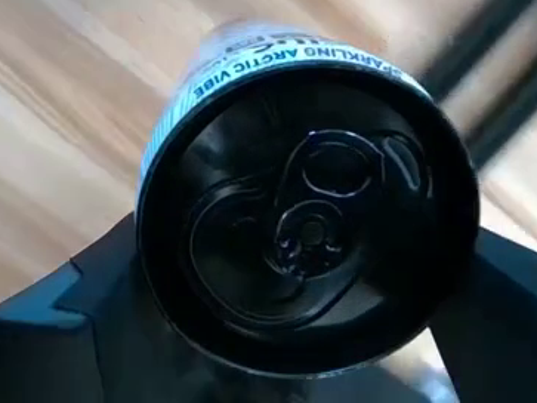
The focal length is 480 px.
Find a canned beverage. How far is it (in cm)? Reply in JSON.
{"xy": [308, 205], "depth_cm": 7.5}
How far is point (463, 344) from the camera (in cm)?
7.9
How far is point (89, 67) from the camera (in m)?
0.309
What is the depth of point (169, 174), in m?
0.074
